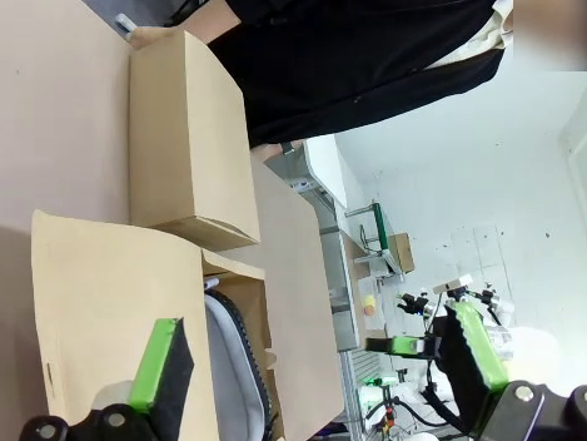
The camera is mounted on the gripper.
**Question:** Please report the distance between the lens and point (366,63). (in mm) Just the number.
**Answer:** 764

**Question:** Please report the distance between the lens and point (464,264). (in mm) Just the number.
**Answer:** 3573

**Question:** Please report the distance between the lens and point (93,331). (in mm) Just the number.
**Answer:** 293

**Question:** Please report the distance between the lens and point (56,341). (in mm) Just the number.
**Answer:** 263

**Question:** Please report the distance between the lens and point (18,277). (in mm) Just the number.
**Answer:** 321

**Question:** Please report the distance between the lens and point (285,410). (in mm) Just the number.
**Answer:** 797

